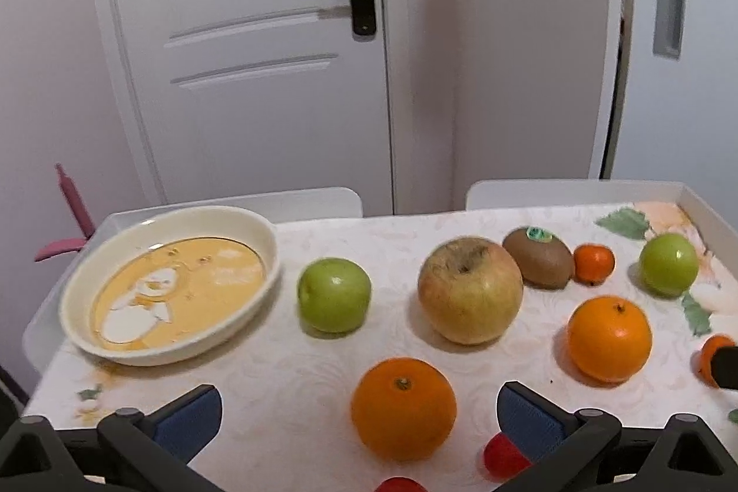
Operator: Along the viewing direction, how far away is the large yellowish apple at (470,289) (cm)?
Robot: Close to 26.9 cm.
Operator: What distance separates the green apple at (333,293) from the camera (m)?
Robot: About 0.297 m from the camera.
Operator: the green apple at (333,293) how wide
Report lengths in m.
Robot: Something like 0.051 m.
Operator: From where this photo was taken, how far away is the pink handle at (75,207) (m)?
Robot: The camera is 0.507 m from the pink handle at (75,207).
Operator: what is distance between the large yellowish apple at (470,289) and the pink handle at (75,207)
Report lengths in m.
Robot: Roughly 0.533 m.
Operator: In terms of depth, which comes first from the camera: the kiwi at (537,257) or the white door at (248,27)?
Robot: Closer: the kiwi
